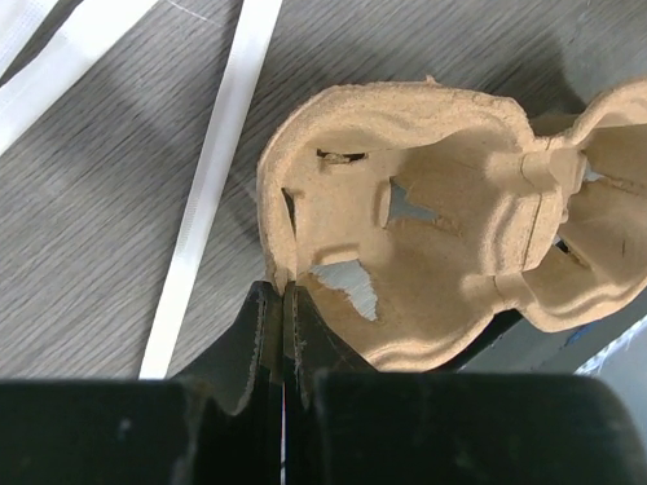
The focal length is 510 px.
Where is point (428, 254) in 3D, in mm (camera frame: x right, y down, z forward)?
(40, 4, 199)

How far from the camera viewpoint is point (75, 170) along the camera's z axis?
0.486 ft

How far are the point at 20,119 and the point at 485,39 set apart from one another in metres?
0.160

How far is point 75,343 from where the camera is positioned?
182mm

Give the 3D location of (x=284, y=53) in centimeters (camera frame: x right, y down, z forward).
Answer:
(-1.2, -6.0, 15.8)

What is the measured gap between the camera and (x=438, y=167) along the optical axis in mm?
190

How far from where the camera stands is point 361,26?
16.5cm

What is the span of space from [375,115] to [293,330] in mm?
65

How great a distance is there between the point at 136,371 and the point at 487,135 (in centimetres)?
15.9

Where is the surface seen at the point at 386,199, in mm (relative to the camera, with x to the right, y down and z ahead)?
(25, -17, 203)

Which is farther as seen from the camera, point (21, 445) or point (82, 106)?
point (82, 106)

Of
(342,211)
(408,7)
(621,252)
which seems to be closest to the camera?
(408,7)

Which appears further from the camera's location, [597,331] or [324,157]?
[597,331]

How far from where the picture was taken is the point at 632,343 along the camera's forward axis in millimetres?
409

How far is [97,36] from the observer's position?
0.421 feet

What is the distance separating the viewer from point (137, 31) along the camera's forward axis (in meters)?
0.135

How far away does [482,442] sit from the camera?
33mm

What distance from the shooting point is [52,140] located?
14.1cm

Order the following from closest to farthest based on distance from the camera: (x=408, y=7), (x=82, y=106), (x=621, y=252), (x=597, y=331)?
(x=82, y=106)
(x=408, y=7)
(x=621, y=252)
(x=597, y=331)

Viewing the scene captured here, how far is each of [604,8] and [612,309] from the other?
12.6 centimetres

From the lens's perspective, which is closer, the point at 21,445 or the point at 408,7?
the point at 21,445

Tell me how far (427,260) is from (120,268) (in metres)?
0.114

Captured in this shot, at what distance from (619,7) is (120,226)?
0.704 feet
